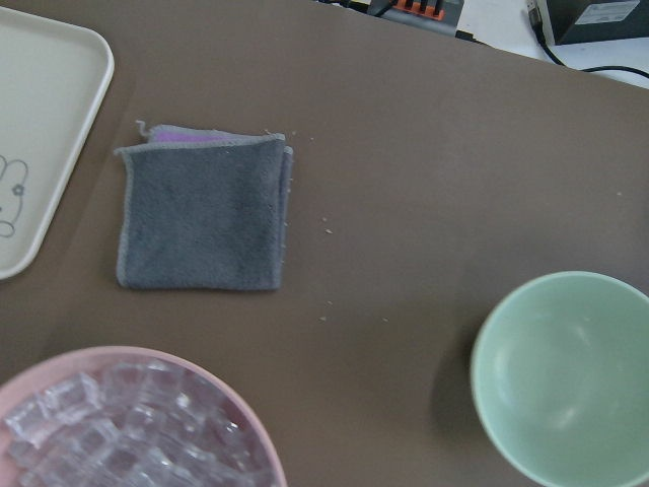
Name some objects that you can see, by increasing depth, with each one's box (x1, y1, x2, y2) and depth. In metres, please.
1. pink bowl: [0, 346, 287, 487]; 0.263 m
2. clear plastic cube: [177, 445, 219, 480]; 0.273 m
3. clear plastic cube: [4, 395, 61, 447]; 0.275 m
4. clear plastic cube: [175, 372, 226, 423]; 0.278 m
5. clear plastic cube: [44, 373, 100, 424]; 0.280 m
6. clear plastic cube: [138, 360, 184, 406]; 0.281 m
7. clear plastic cube: [155, 435, 186, 464]; 0.282 m
8. clear plastic cube: [101, 362, 144, 409]; 0.284 m
9. clear plastic cube: [160, 414, 201, 443]; 0.285 m
10. clear plastic cube: [98, 439, 146, 479]; 0.285 m
11. clear plastic cube: [122, 404, 166, 442]; 0.288 m
12. clear plastic cube: [68, 419, 120, 462]; 0.288 m
13. light green bowl: [471, 272, 649, 487]; 0.332 m
14. gray cloth: [116, 134, 292, 290]; 0.361 m
15. white tray: [0, 7, 114, 279]; 0.395 m

